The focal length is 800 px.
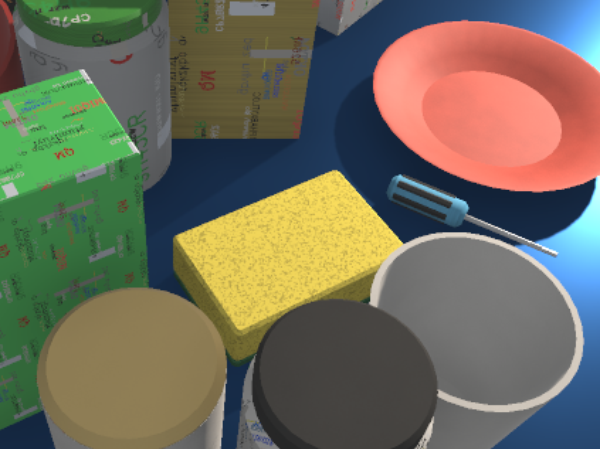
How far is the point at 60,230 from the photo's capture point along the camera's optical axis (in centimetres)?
31.4

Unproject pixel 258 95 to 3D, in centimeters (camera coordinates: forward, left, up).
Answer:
(51.8, 2.7, 8.4)

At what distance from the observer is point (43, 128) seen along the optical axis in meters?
0.311

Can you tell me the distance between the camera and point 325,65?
60.6 centimetres

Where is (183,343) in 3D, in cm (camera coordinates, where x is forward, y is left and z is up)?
(31.5, 4.6, -4.7)

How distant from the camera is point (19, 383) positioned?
1.229 ft

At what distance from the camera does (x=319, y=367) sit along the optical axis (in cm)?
27.8

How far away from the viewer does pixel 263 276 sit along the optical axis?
43.1cm

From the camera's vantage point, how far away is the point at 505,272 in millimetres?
380

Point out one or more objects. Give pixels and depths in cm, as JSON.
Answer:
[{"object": "screwdriver", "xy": [443, 207], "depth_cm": 50.5}, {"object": "sponge", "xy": [281, 258], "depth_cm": 44.1}, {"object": "plate", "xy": [500, 106], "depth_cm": 59.0}, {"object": "box", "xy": [19, 223], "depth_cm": 29.8}]

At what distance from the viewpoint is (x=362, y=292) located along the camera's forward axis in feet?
1.494

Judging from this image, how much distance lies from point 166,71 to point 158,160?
6.2 cm
